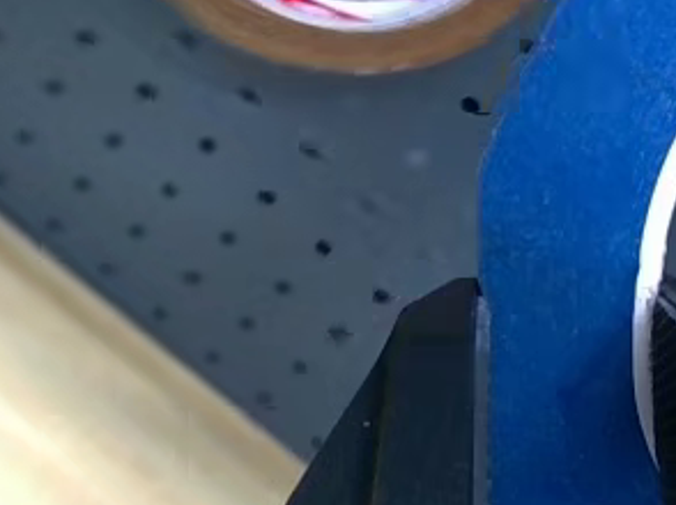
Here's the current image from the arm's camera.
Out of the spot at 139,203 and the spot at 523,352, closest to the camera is the spot at 523,352.
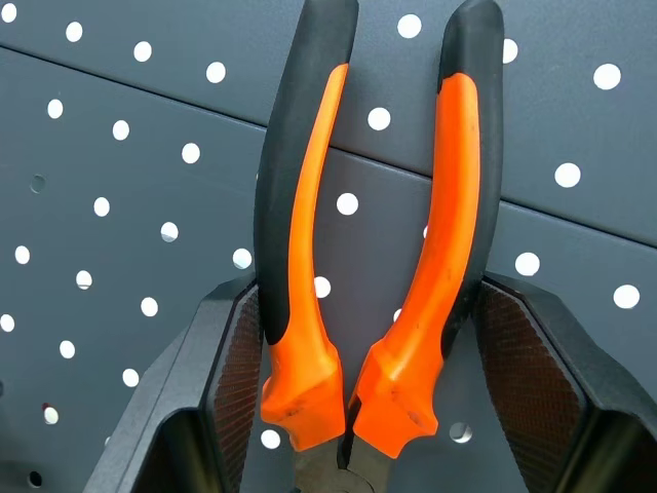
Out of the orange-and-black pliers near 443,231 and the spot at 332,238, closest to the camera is the orange-and-black pliers near 443,231.
